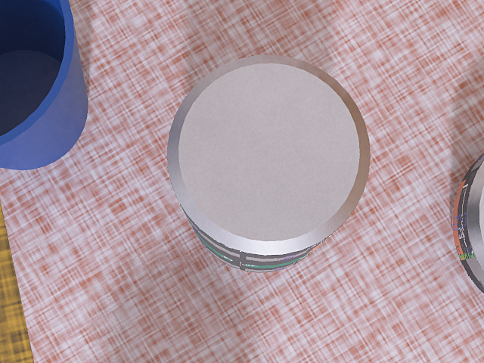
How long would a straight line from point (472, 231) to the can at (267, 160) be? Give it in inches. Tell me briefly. 5.0 inches or so.
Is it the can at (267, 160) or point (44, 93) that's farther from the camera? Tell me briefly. Point (44, 93) is further.
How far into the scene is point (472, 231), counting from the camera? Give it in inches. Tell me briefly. 14.7 inches, roughly.
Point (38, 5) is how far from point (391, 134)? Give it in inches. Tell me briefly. I get 6.6 inches.
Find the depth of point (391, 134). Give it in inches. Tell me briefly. 16.2 inches or so.
